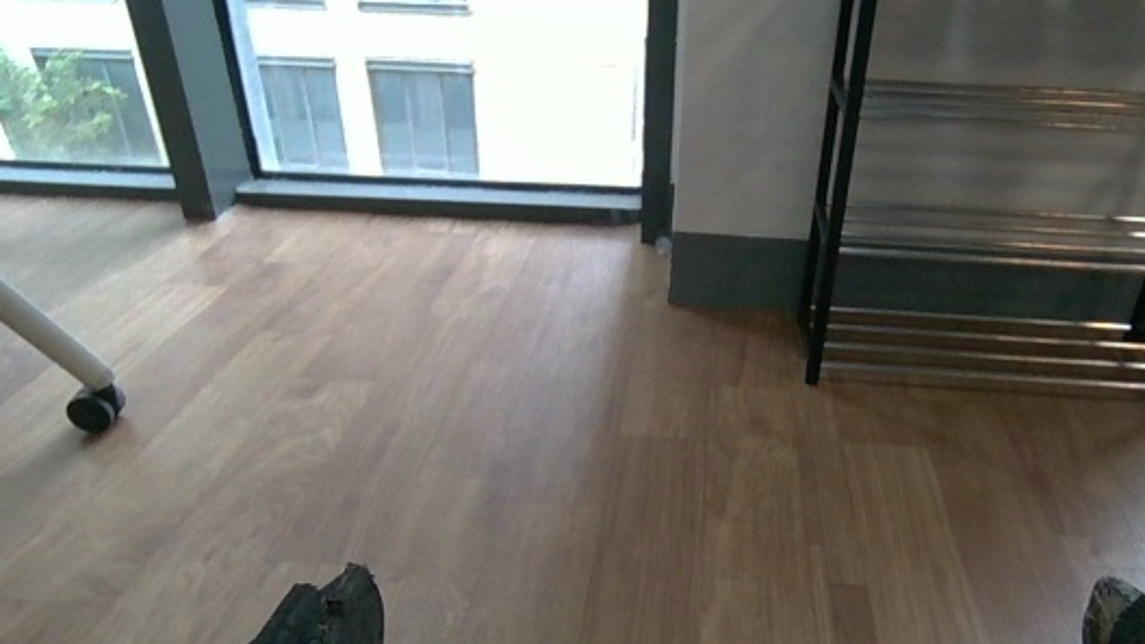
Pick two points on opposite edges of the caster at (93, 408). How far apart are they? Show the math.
Actual size ≈ 6.4 cm
Edges: (76, 426), (116, 386)
Size in the image = √((116 − 76)² + (426 − 386)²) = 57 px
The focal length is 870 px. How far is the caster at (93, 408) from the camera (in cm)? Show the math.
Depth = focal length × actual size ÷ size in the image = 870 × 6.4 ÷ 57 = 97.7 cm
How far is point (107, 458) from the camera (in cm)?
98.2
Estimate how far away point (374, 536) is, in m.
0.865
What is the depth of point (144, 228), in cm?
156.2
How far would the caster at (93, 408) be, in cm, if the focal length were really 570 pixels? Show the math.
Depth = focal length × actual size ÷ size in the image = 570 × 6.4 ÷ 57 = 64.0 cm
